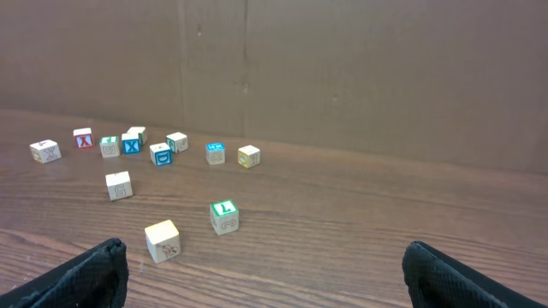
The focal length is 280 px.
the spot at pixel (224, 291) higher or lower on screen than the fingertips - lower
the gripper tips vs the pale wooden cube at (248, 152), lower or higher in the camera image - lower
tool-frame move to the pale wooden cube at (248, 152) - 45 millimetres left, 140 millimetres down and 392 millimetres forward
